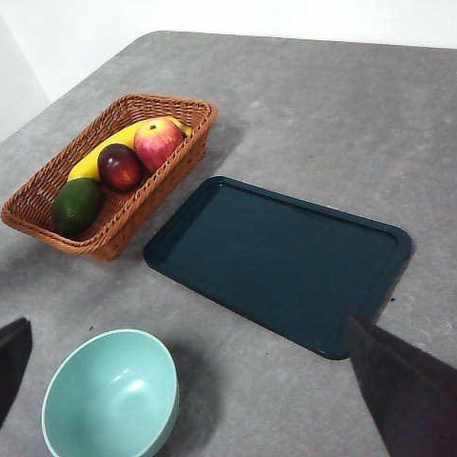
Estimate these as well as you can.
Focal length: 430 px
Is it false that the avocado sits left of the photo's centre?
no
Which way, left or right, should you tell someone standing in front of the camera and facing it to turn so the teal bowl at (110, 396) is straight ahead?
right
